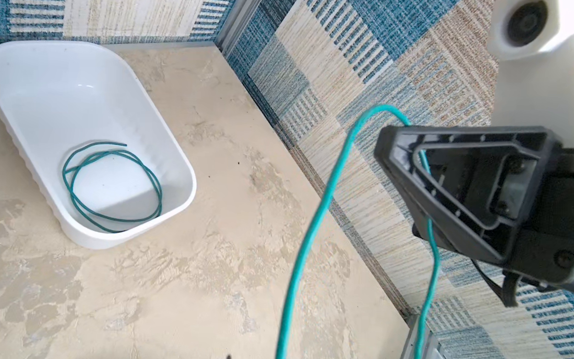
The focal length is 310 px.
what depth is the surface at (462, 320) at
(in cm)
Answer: Approximately 65.3 cm.
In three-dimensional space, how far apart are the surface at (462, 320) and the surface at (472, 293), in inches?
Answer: Approximately 2.7 in.
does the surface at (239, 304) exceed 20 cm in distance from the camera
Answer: Yes.
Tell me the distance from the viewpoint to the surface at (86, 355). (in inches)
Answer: Approximately 11.1 in.
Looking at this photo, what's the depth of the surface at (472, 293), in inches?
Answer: Approximately 24.6 in.
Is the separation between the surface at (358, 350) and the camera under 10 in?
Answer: No.
